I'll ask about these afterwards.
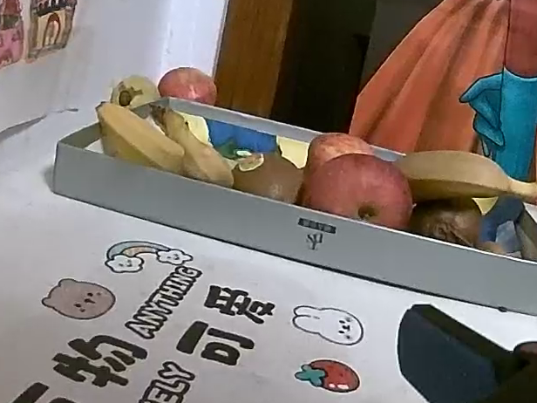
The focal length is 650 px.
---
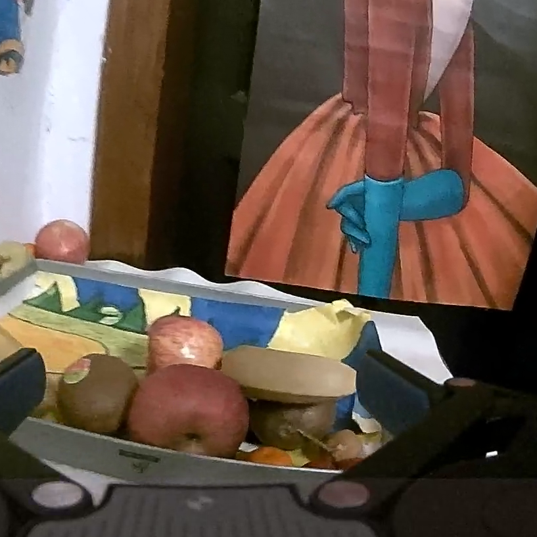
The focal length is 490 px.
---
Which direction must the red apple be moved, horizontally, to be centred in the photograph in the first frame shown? left
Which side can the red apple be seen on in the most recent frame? left
